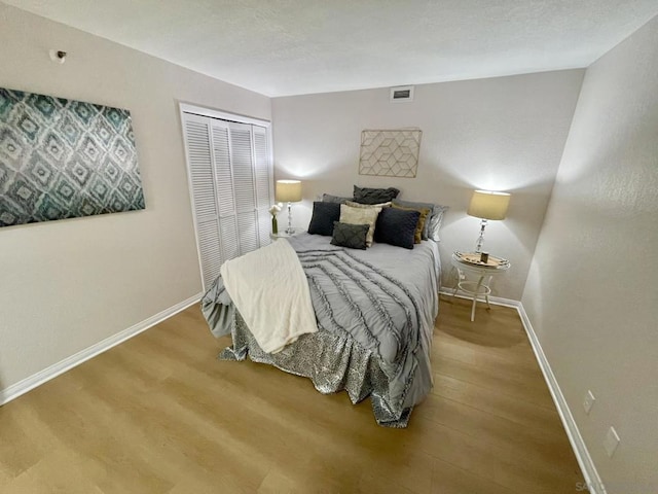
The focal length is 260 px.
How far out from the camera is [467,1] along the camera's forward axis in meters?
1.38

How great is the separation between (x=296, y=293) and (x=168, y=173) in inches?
72.8

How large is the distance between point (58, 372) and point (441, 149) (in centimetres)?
399

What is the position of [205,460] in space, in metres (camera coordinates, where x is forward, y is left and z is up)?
(1.38, 0.66, -1.14)

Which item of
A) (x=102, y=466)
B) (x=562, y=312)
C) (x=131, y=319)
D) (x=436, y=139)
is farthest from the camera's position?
(x=436, y=139)

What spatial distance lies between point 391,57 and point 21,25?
2.44 meters

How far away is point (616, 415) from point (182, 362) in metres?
2.64

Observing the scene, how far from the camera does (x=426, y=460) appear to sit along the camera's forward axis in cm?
139

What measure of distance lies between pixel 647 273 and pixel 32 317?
3.57m

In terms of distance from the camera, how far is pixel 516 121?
101 inches

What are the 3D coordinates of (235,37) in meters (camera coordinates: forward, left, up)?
(1.87, 0.67, 1.51)

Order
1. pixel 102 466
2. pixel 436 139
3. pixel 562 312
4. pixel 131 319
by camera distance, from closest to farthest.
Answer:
pixel 102 466, pixel 562 312, pixel 131 319, pixel 436 139

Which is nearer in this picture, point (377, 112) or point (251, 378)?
point (251, 378)

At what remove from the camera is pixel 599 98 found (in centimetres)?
191

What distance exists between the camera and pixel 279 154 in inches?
150

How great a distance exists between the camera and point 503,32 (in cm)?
169

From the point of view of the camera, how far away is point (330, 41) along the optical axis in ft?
6.20

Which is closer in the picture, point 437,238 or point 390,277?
point 390,277

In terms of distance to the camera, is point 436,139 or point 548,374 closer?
point 548,374

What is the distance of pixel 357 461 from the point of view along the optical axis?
54.3 inches

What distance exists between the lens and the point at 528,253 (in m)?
2.80

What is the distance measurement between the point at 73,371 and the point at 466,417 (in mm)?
2823

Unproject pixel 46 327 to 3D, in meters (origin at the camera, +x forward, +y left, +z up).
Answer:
(1.86, 2.03, -0.58)
